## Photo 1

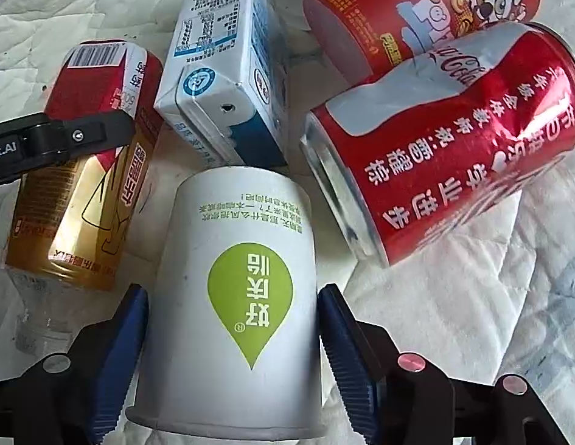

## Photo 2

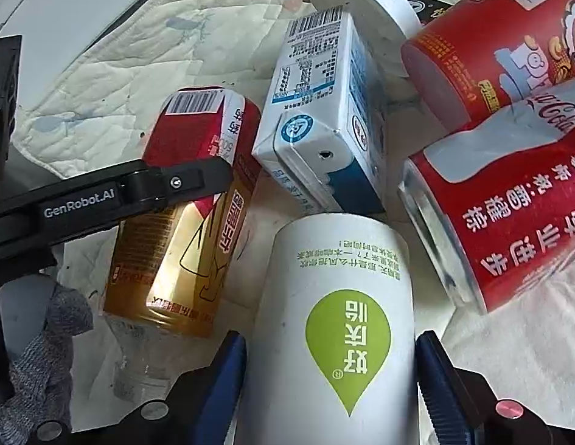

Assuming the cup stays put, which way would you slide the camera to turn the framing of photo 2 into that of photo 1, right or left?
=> right
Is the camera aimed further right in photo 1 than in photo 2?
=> yes
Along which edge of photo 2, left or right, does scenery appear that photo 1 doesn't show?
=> left
